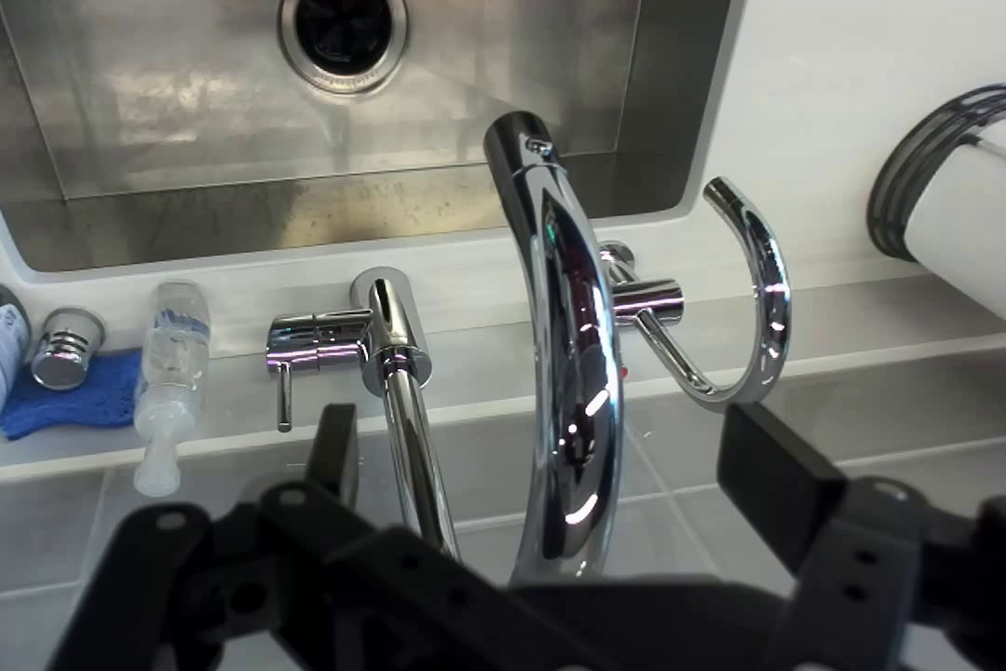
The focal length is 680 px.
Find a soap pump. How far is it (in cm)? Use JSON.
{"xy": [172, 373], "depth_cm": 49.8}
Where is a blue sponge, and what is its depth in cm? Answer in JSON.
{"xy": [79, 391], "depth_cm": 52.7}
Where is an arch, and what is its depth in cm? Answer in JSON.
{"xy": [573, 373], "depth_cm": 22.7}
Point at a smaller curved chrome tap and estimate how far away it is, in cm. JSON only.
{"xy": [768, 298], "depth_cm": 38.4}
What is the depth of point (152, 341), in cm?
52.2
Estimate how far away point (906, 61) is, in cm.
55.9
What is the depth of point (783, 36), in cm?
52.9
